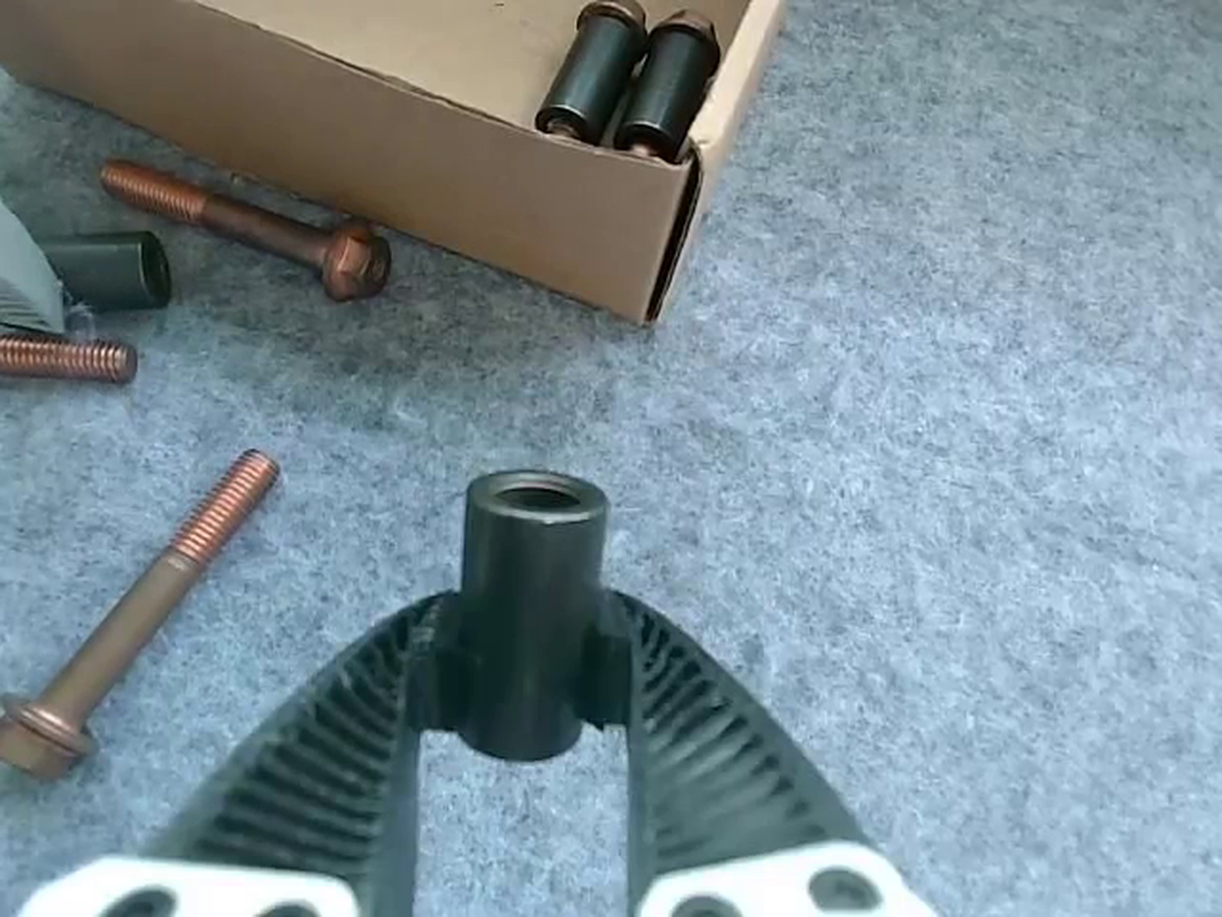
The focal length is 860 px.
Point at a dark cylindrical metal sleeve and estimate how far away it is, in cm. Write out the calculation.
Position in the image: (537, 524)
Opposite edges: (460, 610), (595, 621)
Size in the image = sqrt((595 - 460)^2 + (621 - 610)^2) = 135 px
Physical size ≈ 1.8 cm
Depth = focal length * physical size / size in the image = 860 * 1.8 / 135 = 11.5 cm
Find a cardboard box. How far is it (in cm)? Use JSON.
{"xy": [388, 109], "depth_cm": 17.6}
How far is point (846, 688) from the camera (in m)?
0.197
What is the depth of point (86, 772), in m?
0.179
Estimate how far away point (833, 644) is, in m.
0.200
